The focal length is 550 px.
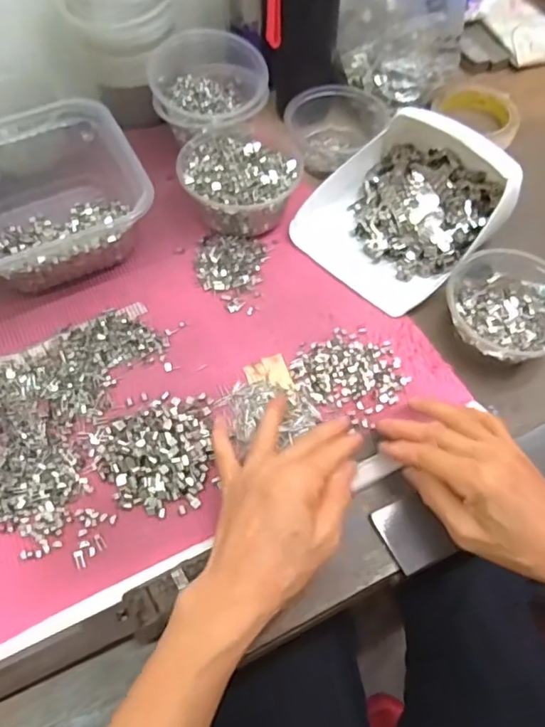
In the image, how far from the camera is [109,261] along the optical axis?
504 mm

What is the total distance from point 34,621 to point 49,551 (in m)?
0.045

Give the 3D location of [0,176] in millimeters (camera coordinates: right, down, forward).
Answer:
(-282, -194, 572)

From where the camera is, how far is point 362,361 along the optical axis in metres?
0.469

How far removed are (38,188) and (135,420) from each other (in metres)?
0.277

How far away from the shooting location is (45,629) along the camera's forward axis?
36.0 cm

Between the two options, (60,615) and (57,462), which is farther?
(57,462)

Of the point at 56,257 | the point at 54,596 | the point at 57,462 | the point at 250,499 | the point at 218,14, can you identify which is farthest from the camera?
the point at 218,14

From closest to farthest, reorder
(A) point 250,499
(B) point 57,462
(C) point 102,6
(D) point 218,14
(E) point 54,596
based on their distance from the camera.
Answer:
(A) point 250,499 → (E) point 54,596 → (B) point 57,462 → (C) point 102,6 → (D) point 218,14

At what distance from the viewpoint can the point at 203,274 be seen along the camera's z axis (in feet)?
1.694

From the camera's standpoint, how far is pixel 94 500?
0.410 metres

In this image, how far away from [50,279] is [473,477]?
1.245ft

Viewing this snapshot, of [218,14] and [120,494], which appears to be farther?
[218,14]

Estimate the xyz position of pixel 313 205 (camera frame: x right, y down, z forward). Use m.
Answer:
(0.041, -0.157, 0.547)

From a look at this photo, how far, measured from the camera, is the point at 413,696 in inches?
21.23

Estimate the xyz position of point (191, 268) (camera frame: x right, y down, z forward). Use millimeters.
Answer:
(-77, -91, 526)

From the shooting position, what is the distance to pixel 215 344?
481 millimetres

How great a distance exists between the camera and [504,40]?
2.283ft

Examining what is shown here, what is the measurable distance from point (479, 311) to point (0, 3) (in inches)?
21.98

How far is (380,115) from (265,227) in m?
0.193

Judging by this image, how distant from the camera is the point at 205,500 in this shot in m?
0.413

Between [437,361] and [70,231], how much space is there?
367mm

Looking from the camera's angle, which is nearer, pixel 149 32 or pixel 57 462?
pixel 57 462
